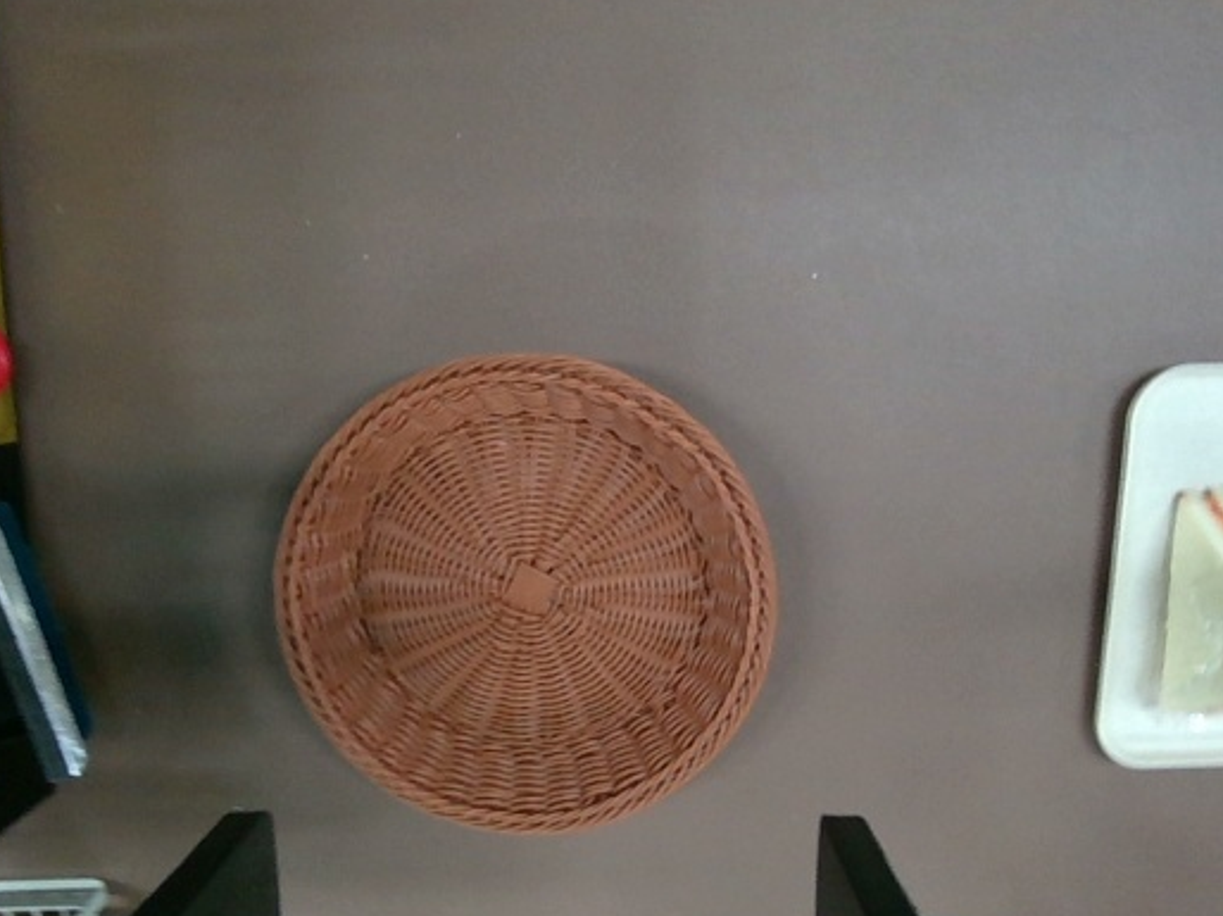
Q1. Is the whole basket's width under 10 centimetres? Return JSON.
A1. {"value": false}

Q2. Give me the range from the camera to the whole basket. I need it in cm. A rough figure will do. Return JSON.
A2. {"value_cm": 57}

